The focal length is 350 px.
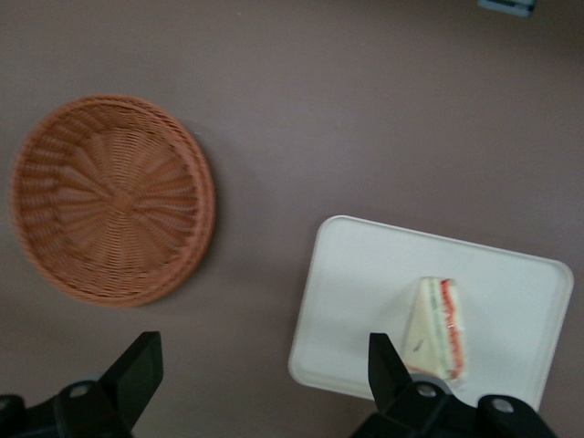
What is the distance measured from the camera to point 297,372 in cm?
54.4

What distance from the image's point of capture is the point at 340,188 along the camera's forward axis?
523mm

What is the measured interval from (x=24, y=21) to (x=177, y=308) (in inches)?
19.09

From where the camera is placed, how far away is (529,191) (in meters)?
0.512

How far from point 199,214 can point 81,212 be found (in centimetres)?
20.0

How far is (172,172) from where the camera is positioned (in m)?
0.517

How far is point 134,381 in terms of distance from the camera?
12.2cm

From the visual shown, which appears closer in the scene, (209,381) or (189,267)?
(189,267)

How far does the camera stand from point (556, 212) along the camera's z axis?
513 mm

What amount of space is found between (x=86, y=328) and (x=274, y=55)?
0.510m

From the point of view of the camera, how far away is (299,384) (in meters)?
0.547

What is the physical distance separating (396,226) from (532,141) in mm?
229

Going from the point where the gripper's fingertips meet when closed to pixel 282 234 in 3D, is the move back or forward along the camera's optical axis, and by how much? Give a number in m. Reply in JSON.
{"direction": "forward", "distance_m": 0.368}

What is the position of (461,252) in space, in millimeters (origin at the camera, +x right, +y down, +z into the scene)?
(247, 42, 522)

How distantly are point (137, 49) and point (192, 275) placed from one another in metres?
0.346

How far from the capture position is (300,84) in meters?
0.515

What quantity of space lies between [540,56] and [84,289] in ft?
2.393

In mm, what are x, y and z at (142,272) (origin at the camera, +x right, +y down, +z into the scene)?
(-226, 72, 526)

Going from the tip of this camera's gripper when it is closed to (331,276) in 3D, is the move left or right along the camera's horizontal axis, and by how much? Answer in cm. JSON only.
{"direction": "right", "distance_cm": 6.8}

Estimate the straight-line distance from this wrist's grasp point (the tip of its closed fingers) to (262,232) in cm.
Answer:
37.3

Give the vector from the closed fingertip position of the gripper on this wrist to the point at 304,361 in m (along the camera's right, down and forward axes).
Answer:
(0.027, 0.160, 0.379)

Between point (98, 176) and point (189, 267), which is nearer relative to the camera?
point (189, 267)

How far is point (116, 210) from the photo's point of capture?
20.72 inches

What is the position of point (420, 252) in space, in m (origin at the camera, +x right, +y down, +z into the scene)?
(0.186, 0.042, 0.524)
